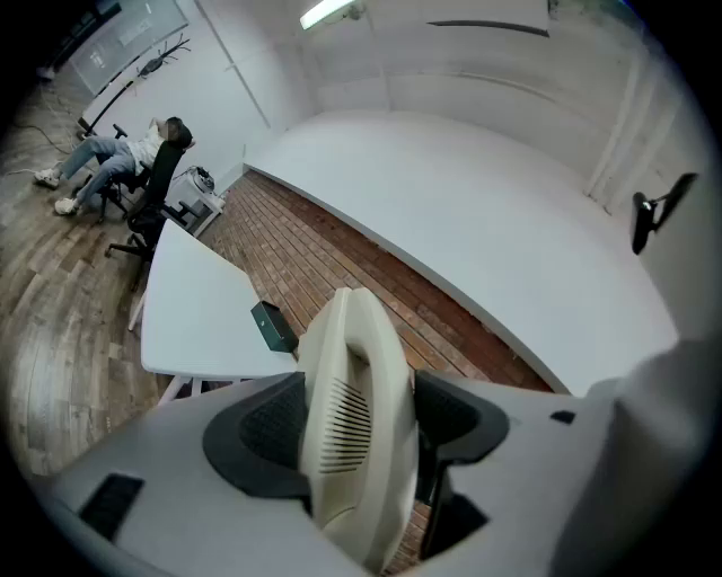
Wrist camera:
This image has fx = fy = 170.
Operator: What distance is the surface at (290,260) from the camera at?
Robot: 1008 millimetres
Operator: Can you measure the black box seen at (272,325) to the surface at (299,216)?
Robot: 863 millimetres
Operator: Estimate depth: the surface at (482,366).
Robot: 556 millimetres
Operator: What's the depth to the black box seen at (272,325)?
Robot: 676 millimetres
Operator: In this picture, how far from the camera is the surface at (299,216)?
Robot: 1179 millimetres
Operator: Need depth of the surface at (288,273) from the camera.
Robot: 970 millimetres
Operator: Can you tell how far the surface at (256,182) is from the camera?
Robot: 1787 millimetres
Operator: The surface at (415,290) and the surface at (249,285): which one is nearer to the camera?
Robot: the surface at (415,290)
